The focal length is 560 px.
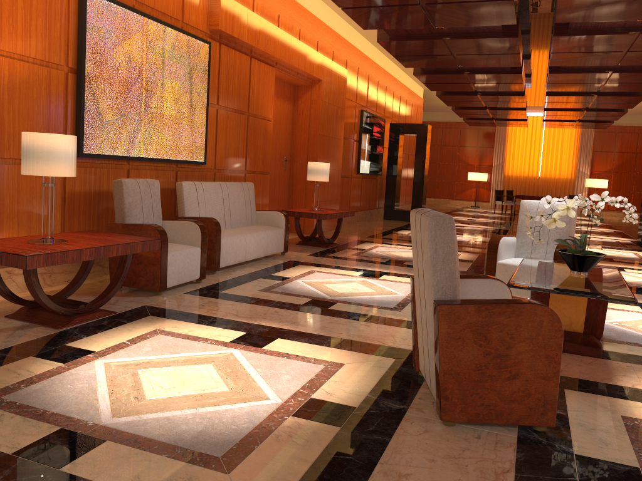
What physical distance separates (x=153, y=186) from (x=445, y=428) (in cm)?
367

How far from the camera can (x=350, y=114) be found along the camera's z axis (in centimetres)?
1177

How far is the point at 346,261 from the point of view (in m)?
7.15

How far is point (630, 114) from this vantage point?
22.3m

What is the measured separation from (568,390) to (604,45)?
702cm

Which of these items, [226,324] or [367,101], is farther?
[367,101]

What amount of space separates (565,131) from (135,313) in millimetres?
22851

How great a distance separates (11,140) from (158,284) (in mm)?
1582

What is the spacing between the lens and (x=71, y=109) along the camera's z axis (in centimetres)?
478

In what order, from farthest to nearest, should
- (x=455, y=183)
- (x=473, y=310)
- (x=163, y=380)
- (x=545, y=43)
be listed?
(x=455, y=183) → (x=545, y=43) → (x=163, y=380) → (x=473, y=310)

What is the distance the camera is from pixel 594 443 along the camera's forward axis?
245cm

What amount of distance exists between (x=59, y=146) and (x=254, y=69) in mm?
4458

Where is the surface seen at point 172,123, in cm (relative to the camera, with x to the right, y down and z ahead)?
(-161, -103, 602)

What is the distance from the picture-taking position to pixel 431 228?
2517 mm

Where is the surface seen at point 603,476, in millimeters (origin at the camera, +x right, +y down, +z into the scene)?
(1103, 1011, 2169)

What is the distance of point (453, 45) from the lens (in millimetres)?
8923

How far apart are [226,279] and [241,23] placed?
11.1 feet

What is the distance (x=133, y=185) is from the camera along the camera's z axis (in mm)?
4960

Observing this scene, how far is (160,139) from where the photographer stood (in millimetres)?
5849

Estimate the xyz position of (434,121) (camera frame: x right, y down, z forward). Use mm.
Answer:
(5153, -4398, 25297)

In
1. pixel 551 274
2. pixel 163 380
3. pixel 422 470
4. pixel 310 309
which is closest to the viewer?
pixel 422 470

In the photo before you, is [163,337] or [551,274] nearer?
[163,337]

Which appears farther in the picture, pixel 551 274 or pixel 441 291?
pixel 551 274
